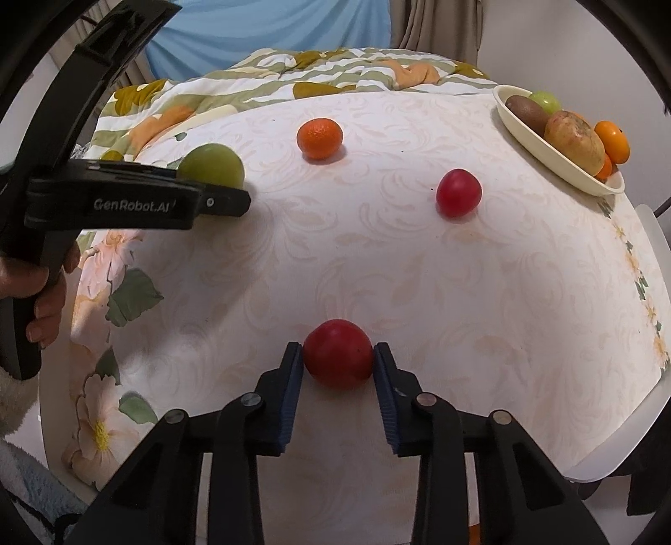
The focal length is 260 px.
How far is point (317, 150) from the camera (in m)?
0.174
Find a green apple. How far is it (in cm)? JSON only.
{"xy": [210, 163], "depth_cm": 13.9}
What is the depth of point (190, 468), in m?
0.053
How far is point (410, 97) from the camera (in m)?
0.233
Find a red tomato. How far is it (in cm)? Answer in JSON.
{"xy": [336, 351], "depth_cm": 10.6}
